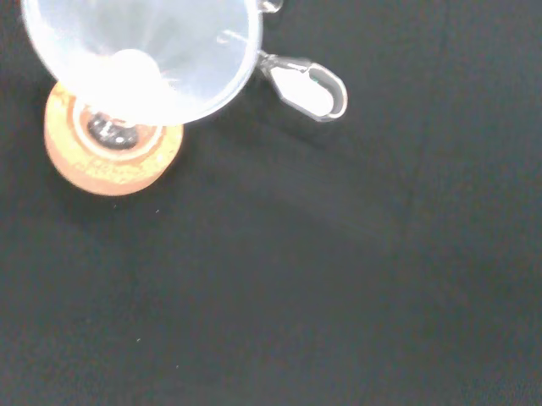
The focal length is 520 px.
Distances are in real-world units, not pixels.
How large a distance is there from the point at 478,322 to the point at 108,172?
12.50 inches

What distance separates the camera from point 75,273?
12.31 inches

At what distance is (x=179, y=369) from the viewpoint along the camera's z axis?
325 millimetres

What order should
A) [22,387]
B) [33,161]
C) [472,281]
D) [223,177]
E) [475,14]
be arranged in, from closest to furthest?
[22,387] → [33,161] → [223,177] → [472,281] → [475,14]

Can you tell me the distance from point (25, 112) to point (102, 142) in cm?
5.6

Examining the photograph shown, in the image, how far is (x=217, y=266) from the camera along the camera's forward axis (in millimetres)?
350

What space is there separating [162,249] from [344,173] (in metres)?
0.157

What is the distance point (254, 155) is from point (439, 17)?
247mm

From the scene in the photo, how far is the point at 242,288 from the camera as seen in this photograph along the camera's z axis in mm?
354

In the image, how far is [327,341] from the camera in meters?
0.372

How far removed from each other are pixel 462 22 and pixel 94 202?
385 millimetres

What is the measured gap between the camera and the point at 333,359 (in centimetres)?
37.1

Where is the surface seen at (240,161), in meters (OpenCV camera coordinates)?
(-0.024, -0.031, 0.374)

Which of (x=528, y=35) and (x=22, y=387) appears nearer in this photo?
(x=22, y=387)

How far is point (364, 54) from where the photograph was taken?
44.3cm

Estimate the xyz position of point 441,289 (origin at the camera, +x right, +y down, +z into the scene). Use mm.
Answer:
(137, 70, 425)

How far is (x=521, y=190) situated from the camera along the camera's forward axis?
48.8 centimetres

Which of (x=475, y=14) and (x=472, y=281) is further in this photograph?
(x=475, y=14)

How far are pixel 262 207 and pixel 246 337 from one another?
0.299 ft

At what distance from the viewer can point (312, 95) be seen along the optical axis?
1.320ft

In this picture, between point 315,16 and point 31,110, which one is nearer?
point 31,110

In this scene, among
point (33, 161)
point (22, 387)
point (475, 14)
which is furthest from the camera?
point (475, 14)

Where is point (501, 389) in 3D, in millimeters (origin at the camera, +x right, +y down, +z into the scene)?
(187, 153, 428)
